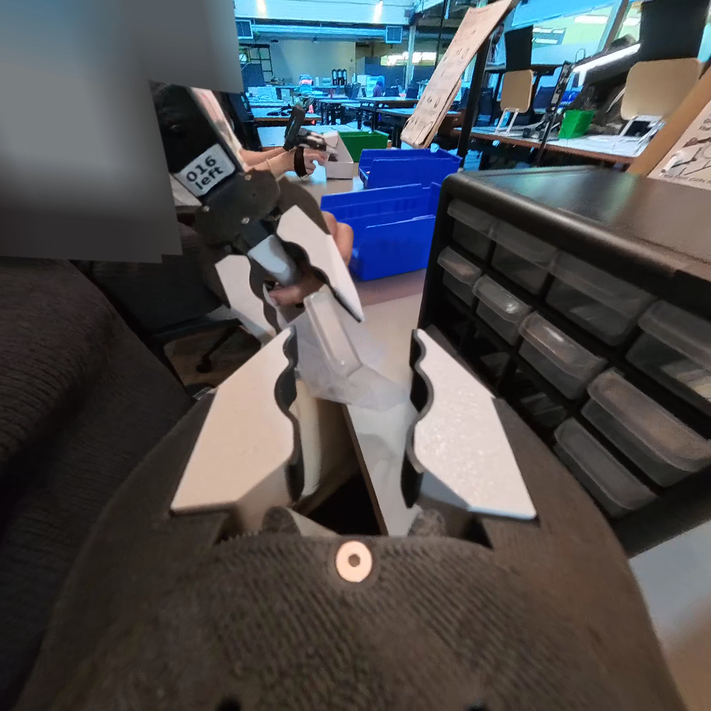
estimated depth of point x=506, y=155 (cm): 245.6
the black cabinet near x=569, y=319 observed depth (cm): 19.2
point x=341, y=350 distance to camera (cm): 16.6
